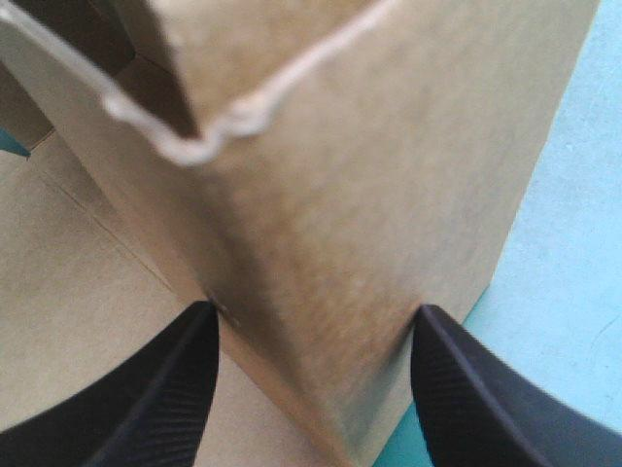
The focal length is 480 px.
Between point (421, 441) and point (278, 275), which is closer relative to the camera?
point (278, 275)

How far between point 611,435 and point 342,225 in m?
0.049

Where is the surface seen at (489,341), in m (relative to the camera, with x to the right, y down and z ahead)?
(0.077, 0.056, 0.207)

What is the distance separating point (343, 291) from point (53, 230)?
266mm

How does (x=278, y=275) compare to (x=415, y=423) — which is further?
(x=415, y=423)

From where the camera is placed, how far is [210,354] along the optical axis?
0.369 ft

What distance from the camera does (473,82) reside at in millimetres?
78

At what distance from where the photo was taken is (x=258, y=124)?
0.048 metres

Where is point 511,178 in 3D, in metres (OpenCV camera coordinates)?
(0.058, -0.009, 0.138)

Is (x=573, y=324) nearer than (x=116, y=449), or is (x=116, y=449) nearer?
(x=116, y=449)

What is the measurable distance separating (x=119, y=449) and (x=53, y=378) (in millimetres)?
220

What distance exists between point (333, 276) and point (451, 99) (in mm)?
33

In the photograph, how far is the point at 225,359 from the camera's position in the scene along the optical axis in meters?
0.230

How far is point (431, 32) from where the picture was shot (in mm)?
61

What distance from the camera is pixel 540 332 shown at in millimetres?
204

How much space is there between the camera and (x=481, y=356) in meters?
0.093

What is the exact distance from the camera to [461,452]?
88 mm

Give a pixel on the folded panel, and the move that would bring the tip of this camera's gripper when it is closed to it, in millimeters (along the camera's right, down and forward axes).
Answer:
[369, 195], offset (7, -34, -52)
